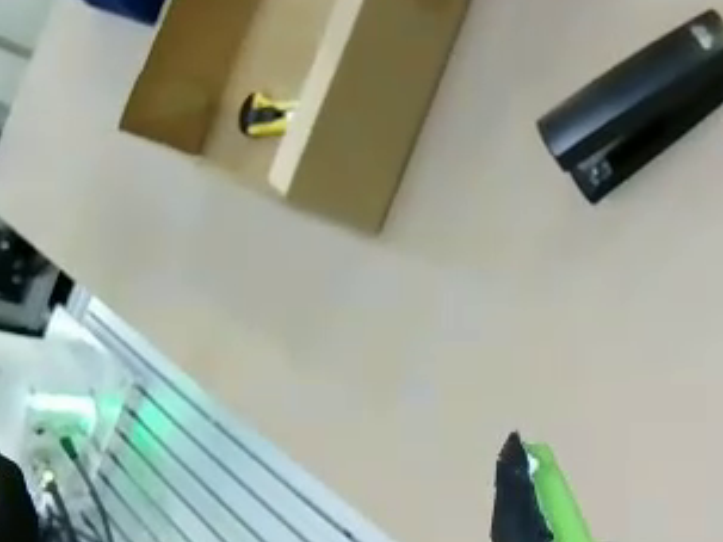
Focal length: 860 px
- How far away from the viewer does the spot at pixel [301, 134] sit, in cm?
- about 51.2 cm
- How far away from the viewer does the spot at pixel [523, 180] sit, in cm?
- about 50.7 cm
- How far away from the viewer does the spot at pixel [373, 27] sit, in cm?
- about 51.8 cm
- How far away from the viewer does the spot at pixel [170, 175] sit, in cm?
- about 76.7 cm
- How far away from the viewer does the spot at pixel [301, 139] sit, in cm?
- about 51.2 cm
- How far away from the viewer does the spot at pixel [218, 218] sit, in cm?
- about 70.3 cm
